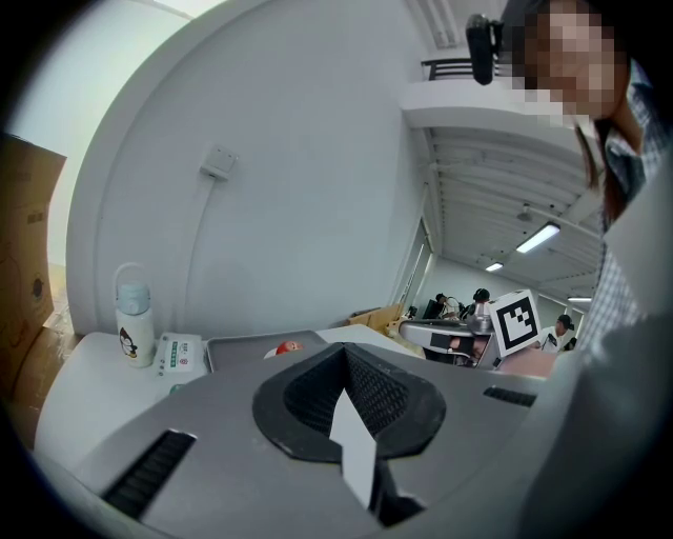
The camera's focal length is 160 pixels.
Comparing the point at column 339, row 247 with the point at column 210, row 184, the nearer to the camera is the point at column 210, row 184.
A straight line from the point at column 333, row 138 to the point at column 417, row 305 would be 507.9 centimetres long.
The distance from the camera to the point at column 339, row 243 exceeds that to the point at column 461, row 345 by 69.3 centimetres.
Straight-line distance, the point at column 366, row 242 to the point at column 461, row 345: 95.5 centimetres.
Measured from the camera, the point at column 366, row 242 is 108.1 centimetres away.
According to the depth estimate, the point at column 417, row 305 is 463.8 centimetres from the camera.
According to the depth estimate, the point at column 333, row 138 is 60.2 centimetres from the camera.
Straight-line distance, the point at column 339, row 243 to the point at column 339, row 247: 2.5 centimetres.
